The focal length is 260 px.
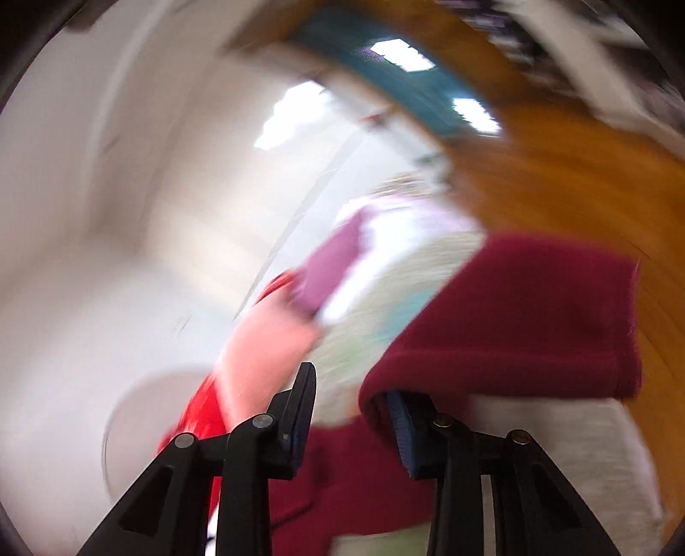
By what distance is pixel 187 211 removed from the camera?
75.40 inches

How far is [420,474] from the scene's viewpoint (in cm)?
6.2

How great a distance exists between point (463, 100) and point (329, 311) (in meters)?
2.88

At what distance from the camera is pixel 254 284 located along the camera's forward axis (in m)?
2.27

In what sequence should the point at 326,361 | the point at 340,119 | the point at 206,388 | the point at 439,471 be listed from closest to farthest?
1. the point at 439,471
2. the point at 326,361
3. the point at 206,388
4. the point at 340,119

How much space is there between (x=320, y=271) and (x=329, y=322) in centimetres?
26.2

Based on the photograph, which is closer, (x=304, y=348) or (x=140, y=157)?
(x=304, y=348)

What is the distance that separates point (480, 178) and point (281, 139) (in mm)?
1424

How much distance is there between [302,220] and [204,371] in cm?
145.1

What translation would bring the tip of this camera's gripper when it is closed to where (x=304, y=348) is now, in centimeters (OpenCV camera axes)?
(-9.0, 6.7, 46.0)

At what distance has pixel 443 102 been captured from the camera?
205.4 centimetres

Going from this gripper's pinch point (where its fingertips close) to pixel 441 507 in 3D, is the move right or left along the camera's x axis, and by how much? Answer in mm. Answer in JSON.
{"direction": "right", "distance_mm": 22}

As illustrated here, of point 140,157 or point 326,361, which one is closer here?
point 326,361

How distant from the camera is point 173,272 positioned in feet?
7.34

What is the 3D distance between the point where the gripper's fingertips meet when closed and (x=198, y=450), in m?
0.08

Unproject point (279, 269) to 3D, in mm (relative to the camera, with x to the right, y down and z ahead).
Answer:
(-538, -284, 2170)

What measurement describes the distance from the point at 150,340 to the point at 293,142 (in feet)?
6.24

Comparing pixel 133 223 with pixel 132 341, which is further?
pixel 133 223

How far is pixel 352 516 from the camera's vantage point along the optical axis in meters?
0.20

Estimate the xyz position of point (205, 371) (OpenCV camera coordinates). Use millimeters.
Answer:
(-1133, 559, 1914)

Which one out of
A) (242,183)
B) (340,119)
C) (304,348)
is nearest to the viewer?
(304,348)

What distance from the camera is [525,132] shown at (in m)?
1.18

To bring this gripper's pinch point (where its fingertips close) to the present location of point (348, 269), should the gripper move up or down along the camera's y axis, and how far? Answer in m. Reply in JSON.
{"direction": "up", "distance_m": 0.124}

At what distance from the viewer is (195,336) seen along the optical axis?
207.0 cm

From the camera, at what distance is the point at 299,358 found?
598 millimetres

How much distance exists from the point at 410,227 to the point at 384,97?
2227mm

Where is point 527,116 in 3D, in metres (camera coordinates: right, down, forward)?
(1.344, -1.371, 1.209)
